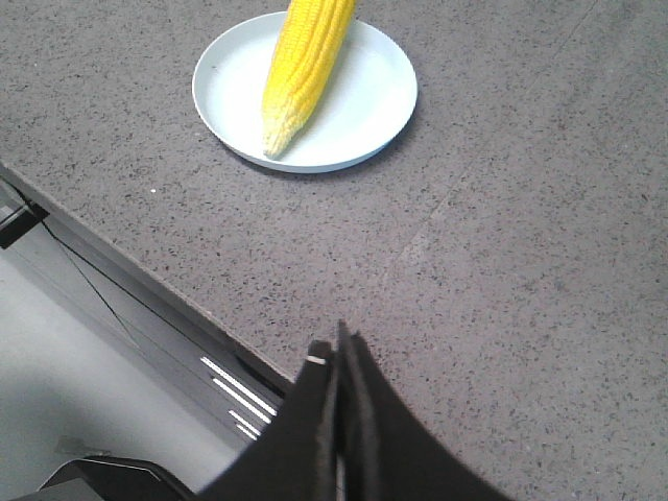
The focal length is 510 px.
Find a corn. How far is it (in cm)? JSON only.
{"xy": [314, 30], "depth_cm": 41.0}
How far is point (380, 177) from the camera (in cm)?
39.9
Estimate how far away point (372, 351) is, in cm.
32.6
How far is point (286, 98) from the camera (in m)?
0.391
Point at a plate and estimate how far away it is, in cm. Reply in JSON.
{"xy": [370, 96], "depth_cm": 44.2}
